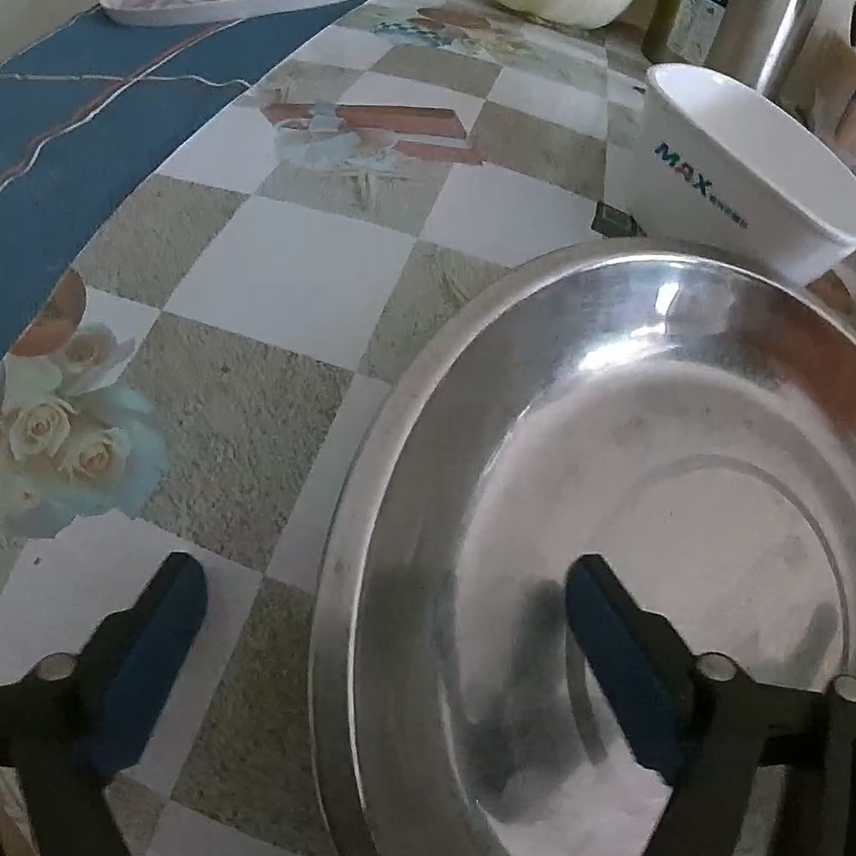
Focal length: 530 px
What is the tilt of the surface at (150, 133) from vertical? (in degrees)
90 deg

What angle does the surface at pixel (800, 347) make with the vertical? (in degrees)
29 deg

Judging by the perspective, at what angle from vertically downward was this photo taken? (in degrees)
28 deg

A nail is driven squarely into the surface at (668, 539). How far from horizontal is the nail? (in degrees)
89 deg

